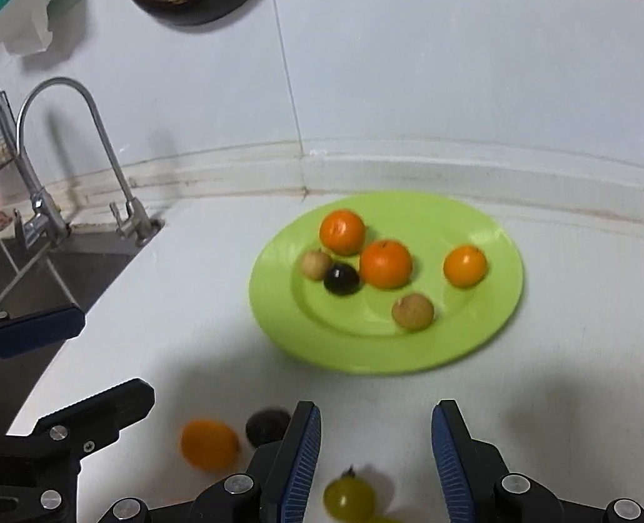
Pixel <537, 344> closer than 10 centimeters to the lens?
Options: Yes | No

No

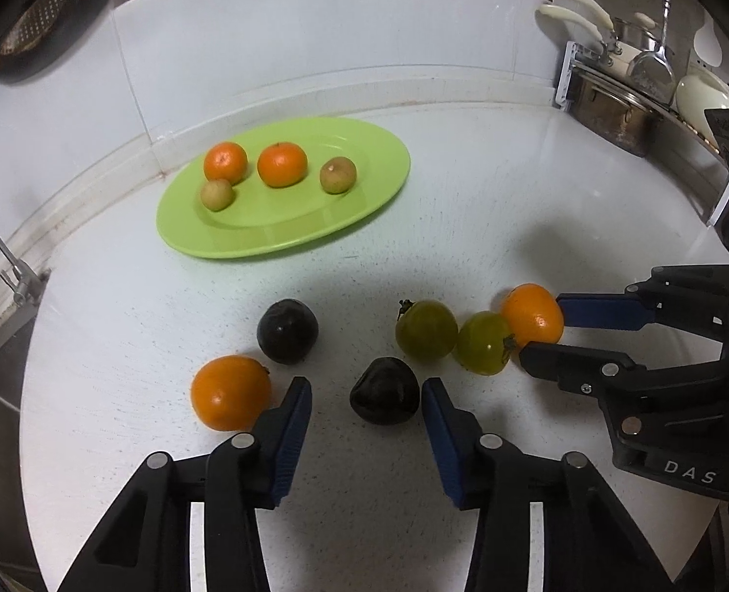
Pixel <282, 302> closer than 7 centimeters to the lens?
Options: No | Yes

No

